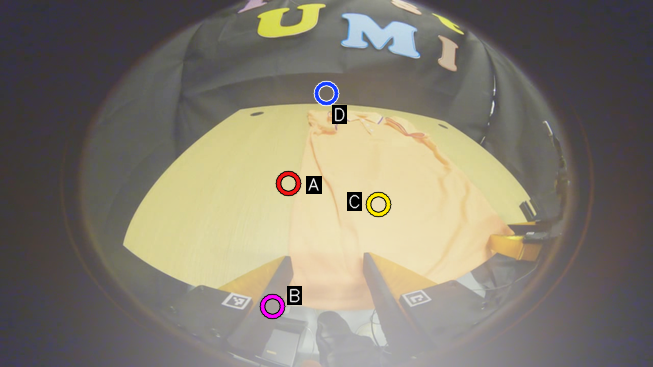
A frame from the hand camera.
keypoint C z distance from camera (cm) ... 22.2
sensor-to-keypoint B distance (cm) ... 6.9
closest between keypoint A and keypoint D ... keypoint A
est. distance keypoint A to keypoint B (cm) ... 20.6
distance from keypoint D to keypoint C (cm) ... 66.4
